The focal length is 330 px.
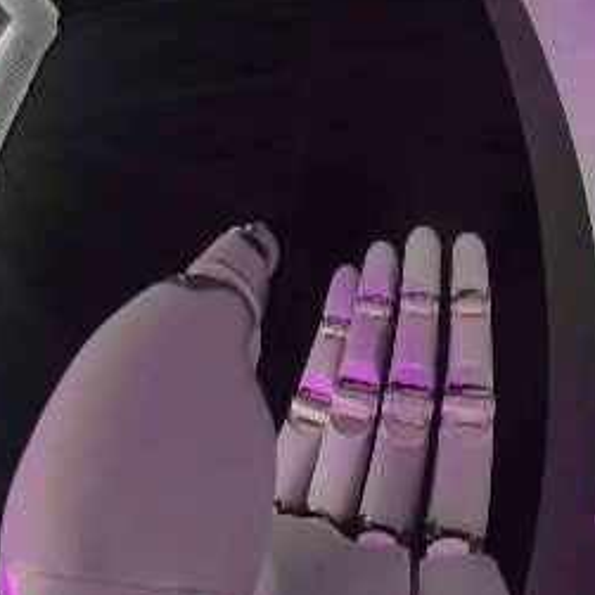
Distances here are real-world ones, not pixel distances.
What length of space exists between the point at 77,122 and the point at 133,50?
0.232 metres

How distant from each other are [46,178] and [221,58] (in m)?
0.525

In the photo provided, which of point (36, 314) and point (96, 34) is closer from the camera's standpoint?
point (36, 314)

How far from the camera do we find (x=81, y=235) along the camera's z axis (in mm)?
600

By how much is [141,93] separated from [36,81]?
25.19 inches

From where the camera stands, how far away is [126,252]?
588 millimetres

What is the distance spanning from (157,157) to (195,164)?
9.9cm

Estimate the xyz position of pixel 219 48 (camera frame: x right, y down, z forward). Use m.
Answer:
(-0.170, -0.486, 0.691)

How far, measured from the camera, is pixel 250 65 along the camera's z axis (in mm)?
658

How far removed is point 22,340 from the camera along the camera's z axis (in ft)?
1.825

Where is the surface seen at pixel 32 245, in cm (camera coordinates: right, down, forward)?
(-64.0, -11.6, 62.0)

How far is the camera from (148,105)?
0.674m

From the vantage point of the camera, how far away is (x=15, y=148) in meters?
0.759

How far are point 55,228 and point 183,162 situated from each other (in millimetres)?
344

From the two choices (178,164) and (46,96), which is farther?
(46,96)

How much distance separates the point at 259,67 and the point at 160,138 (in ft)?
0.828

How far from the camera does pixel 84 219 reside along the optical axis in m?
0.611

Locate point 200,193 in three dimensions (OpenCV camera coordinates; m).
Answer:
(-0.182, -0.163, 0.595)

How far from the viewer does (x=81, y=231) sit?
23.77 inches

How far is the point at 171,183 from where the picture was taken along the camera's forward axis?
60.5 cm
